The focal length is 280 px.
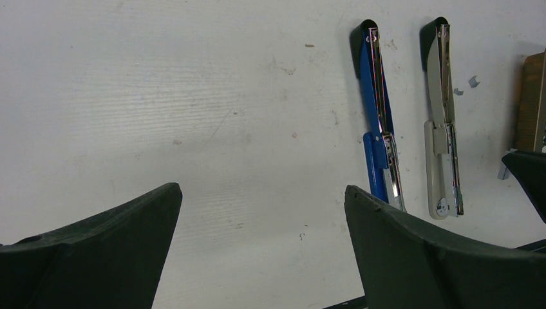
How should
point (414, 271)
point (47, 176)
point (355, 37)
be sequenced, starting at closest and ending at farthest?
point (414, 271) < point (47, 176) < point (355, 37)

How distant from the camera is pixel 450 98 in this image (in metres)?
0.386

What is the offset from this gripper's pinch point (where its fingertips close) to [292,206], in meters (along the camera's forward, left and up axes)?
(0.201, -0.032, -0.044)

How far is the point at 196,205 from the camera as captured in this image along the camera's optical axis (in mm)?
312

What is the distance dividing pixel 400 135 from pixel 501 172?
0.749 feet

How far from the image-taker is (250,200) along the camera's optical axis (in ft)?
1.090

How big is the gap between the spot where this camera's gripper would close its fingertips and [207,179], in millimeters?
178

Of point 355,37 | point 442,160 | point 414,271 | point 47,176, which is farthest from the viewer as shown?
point 442,160

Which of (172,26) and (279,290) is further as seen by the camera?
(279,290)

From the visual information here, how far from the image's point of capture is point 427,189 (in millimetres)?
421

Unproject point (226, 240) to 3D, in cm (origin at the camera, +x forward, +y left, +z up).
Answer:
(32.7, 5.3, -9.7)

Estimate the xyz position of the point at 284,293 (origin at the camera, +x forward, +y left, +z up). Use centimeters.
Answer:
(35.7, -1.6, -17.5)

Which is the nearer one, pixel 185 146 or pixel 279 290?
pixel 185 146

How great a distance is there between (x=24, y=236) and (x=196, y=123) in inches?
7.70

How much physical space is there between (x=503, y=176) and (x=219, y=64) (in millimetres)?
502

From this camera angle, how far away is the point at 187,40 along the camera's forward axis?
0.963 feet

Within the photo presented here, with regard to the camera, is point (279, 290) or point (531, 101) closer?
point (279, 290)

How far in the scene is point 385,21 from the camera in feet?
1.216

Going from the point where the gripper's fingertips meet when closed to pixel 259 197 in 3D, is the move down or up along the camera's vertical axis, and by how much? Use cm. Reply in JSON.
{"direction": "down", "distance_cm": 3.0}

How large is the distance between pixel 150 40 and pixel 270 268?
294 mm

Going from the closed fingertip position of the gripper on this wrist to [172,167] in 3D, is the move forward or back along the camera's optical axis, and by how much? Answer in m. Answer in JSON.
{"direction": "forward", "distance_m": 0.151}

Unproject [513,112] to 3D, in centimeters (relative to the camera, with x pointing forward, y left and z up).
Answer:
(46.7, -41.1, 7.7)

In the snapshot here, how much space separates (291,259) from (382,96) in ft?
0.773

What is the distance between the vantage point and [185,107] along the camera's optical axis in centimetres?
29.9

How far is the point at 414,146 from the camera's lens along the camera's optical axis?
0.405 m

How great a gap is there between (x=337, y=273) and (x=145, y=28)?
378 millimetres

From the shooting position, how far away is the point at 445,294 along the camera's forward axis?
6.3 centimetres
